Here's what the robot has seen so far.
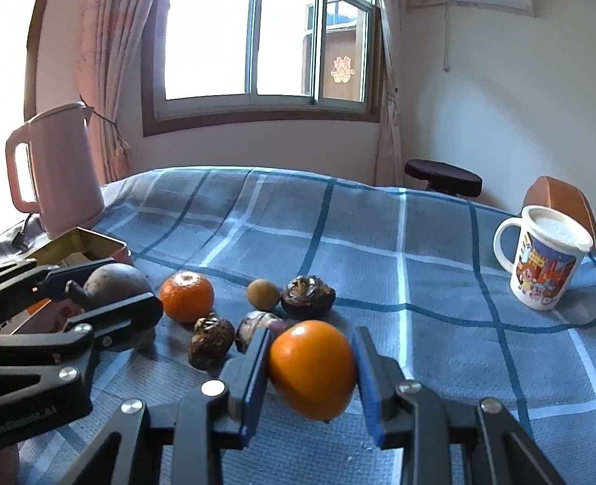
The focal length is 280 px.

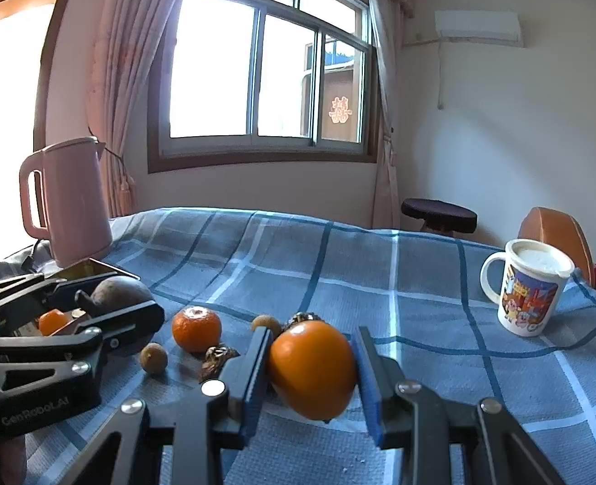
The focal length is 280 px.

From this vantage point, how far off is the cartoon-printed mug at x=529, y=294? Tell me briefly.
Around 22.5 centimeters.

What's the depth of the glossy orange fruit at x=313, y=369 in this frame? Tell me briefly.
Somewhere near 9.0 centimeters.

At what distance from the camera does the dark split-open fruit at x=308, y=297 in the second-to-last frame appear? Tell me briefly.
Roughly 22.0 centimeters.

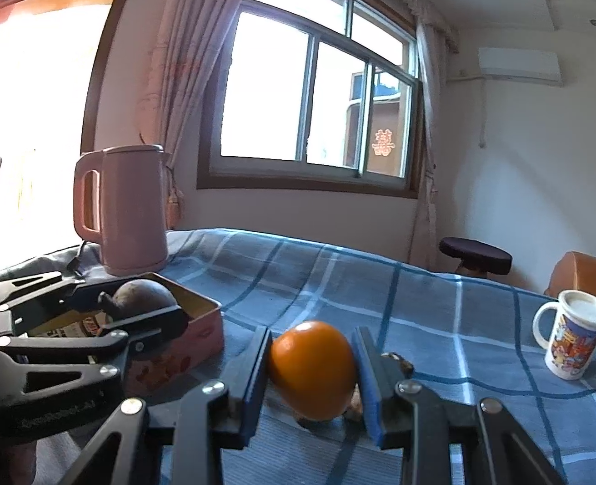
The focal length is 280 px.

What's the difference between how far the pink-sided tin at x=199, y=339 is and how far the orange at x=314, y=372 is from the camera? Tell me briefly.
Looks like 15.6 centimeters.

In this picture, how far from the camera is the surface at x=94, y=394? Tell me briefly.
6.8 centimeters or so.

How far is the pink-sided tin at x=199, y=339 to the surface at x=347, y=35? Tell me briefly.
My estimate is 202.4 centimeters.

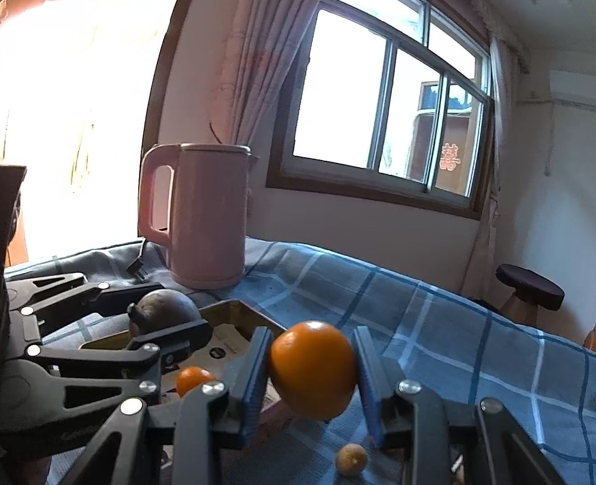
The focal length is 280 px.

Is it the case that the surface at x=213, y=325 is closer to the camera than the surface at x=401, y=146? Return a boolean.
true

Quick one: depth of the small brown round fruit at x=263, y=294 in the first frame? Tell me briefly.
Depth: 22.9 centimeters.

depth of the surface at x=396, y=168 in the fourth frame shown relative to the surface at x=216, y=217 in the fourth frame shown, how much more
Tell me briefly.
By about 123.7 centimeters.

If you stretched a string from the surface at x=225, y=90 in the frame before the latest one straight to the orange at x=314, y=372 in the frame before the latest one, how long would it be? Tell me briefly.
Around 136.3 centimeters, point to point.

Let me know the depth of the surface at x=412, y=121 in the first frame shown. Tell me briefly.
Somewhere near 225.5 centimeters.

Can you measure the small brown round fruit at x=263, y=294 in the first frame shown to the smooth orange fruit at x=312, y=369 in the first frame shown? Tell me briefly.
roughly 14.3 centimeters

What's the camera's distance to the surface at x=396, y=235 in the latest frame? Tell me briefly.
Looks like 165.6 centimeters.

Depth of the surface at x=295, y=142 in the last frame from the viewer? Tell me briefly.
About 126.2 centimeters.

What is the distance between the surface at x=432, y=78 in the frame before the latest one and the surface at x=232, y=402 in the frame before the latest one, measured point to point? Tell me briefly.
257.5 centimeters or so.

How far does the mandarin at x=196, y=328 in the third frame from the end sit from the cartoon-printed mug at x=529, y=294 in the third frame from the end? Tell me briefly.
Around 34.6 centimeters, point to point.

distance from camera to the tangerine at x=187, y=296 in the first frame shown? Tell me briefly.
Somewhere near 20.6 centimeters.

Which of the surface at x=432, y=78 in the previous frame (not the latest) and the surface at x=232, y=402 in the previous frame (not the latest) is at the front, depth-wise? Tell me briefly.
The surface at x=232, y=402 in the previous frame (not the latest) is closer to the camera.

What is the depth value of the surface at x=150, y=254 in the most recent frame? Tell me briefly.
Depth: 47.8 centimeters.

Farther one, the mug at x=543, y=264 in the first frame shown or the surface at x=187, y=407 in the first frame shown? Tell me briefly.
The farther one is the mug at x=543, y=264 in the first frame shown.

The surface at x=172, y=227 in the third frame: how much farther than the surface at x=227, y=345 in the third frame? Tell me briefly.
by 77.1 centimeters

